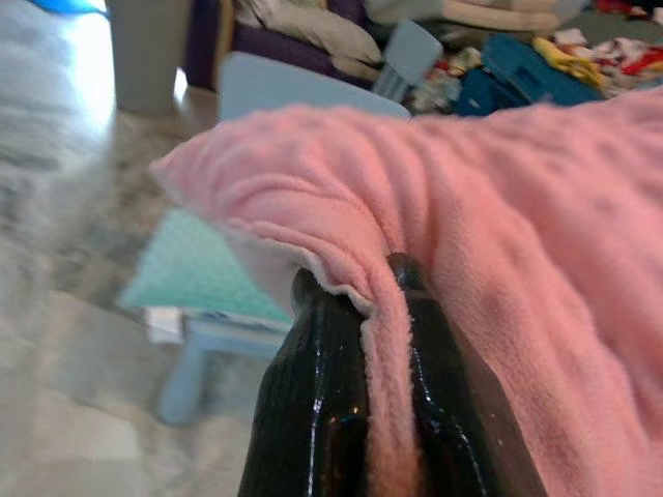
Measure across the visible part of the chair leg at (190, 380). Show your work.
Actual size ≈ 6.7 cm
Edges: (170, 375), (204, 384)
Apparent size = √((204 − 170)² + (384 − 375)²) = 35 px
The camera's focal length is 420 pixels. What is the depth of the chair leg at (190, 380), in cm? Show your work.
Depth = focal length × actual size ÷ apparent size = 420 × 6.7 ÷ 35 = 80.4 cm
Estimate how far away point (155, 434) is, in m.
0.851
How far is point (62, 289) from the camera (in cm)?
101.5
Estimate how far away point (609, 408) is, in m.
0.088
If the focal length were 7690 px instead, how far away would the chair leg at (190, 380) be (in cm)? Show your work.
Depth = focal length × actual size ÷ apparent size = 7690 × 6.7 ÷ 35 = 1472.1 cm
